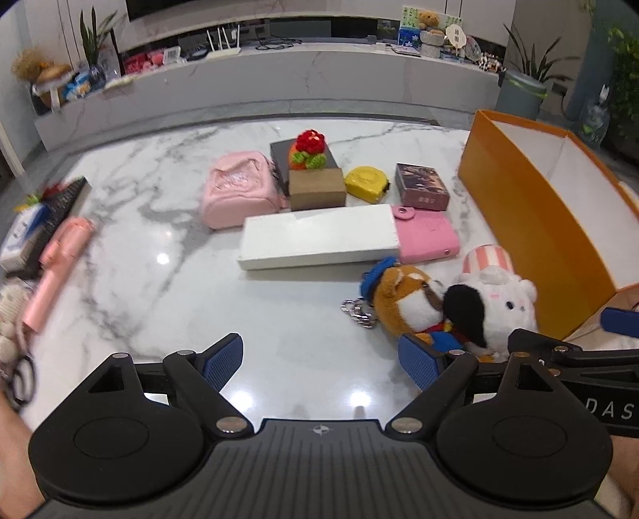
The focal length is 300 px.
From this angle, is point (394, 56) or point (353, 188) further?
point (394, 56)

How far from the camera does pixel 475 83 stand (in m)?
1.331

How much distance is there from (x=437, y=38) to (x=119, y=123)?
2.017 metres

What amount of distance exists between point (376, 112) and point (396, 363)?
1481 mm

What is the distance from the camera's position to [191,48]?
1.329m

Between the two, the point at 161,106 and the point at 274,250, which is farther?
the point at 161,106

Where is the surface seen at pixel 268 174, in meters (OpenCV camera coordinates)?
(-0.064, -0.110, 0.344)

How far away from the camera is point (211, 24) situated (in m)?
1.238

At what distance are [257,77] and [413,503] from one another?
1.742 m

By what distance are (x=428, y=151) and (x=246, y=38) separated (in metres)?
1.580

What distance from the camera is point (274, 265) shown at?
0.286 meters

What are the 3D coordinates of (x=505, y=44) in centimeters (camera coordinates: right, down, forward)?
(120.3, -145.4, 125.2)

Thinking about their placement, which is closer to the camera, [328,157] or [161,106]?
[328,157]

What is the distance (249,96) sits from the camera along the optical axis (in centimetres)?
145.4

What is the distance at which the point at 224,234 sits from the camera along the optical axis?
336mm

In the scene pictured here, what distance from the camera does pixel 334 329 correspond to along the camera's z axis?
0.266 m

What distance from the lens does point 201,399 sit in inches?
2.76

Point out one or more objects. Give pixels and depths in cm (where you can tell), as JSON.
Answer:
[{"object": "empty orange box", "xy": [531, 208], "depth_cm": 25.5}, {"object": "white plush", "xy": [499, 304], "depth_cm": 20.3}, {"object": "red knitted toy", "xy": [309, 150], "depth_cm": 30.5}, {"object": "brown box", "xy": [315, 188], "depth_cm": 29.5}, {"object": "pink selfie stick", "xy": [55, 264]}, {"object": "brown fox plush", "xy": [403, 296], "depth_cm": 21.8}]
